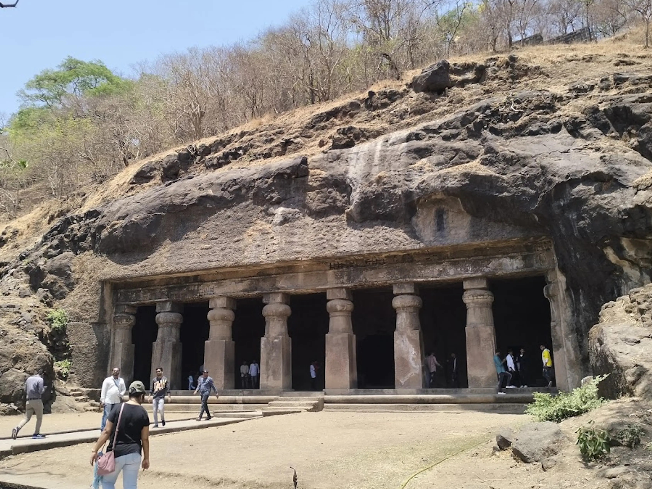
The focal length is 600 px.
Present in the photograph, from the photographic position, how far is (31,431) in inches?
445

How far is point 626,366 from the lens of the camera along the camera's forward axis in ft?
22.0

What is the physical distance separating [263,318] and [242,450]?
527 inches

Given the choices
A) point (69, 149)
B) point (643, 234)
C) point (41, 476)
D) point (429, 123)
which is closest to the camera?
point (41, 476)

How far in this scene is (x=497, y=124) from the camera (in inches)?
549

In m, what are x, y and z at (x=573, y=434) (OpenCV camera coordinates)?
(2.48, 1.90, 6.11)

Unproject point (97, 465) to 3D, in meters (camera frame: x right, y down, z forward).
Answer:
(-1.80, 1.74, 4.77)

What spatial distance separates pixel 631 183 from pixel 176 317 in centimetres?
1235

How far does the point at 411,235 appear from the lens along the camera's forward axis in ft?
46.2

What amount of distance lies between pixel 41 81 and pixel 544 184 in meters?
41.9

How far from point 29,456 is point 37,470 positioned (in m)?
0.94

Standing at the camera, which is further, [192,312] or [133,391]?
[192,312]

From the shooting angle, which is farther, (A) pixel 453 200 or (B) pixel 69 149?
(B) pixel 69 149

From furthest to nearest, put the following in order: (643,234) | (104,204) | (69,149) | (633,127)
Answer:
(69,149), (104,204), (633,127), (643,234)

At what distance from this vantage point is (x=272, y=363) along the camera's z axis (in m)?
16.0

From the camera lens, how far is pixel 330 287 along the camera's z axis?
1556 cm

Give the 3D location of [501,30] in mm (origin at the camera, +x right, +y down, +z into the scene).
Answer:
(6920, -8411, 23733)

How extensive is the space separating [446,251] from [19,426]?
9480mm

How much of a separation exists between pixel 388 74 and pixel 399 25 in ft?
9.14

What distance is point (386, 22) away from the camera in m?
24.4

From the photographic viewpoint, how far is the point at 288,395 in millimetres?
15166

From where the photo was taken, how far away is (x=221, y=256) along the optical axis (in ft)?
52.1

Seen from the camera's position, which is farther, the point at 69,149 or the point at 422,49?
the point at 69,149
